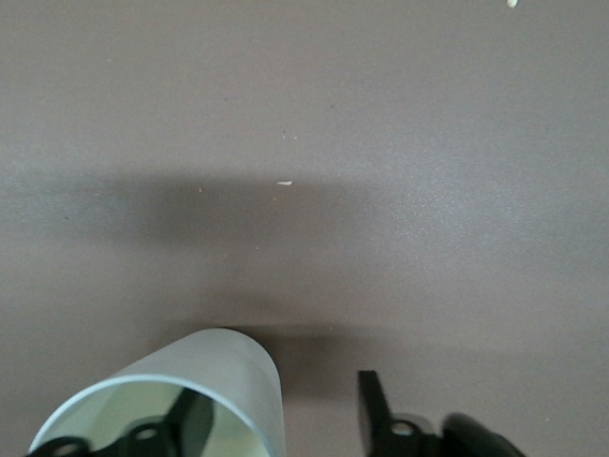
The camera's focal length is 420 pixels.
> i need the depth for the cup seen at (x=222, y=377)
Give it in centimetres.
12.7cm
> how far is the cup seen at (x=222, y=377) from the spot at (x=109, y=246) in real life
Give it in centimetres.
10.0cm
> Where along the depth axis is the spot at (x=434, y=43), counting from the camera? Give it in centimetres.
18.2cm
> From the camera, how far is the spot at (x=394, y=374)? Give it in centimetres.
18.9cm
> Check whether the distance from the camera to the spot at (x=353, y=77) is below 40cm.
Yep
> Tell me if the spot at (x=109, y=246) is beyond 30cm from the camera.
Nope
